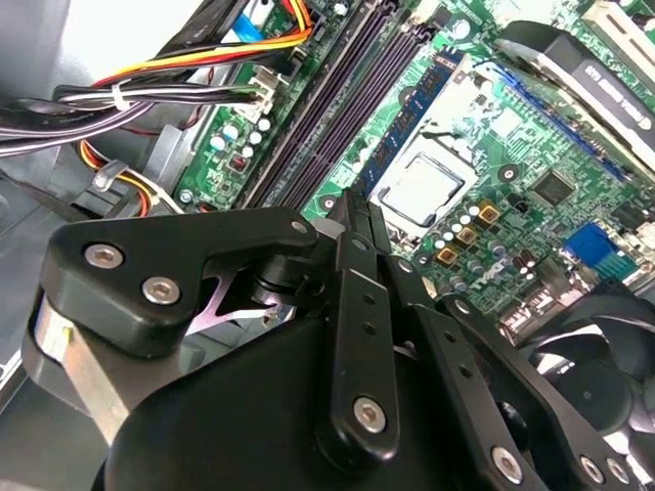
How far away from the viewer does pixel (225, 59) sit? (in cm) The camera is 15.6 centimetres from pixel (225, 59).
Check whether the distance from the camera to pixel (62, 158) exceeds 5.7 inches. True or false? True.
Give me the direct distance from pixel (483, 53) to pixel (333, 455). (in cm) Best guess: 20.1 centimetres.
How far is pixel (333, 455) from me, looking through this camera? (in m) Estimated at 0.061 metres.
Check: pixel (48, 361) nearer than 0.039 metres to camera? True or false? False.
